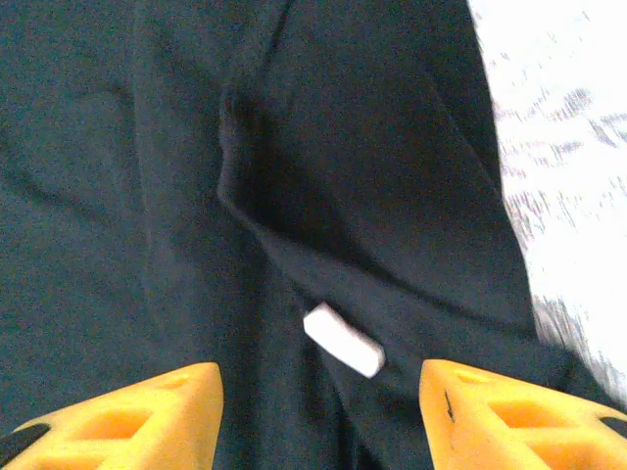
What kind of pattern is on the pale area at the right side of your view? Grey markings on white
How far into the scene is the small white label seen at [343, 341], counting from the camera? 15.5 cm
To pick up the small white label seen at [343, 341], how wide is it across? 1.5 cm
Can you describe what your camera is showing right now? Dark, creased fabric with a small white rectangular piece on it lies beside a white patterned surface, with two yellow-orange gripper fingers at the bottom.
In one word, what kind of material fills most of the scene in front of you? Fabric
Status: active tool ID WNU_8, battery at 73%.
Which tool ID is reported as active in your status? The active tool ID is WNU_8.
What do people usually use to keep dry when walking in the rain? An umbrella or raincoat
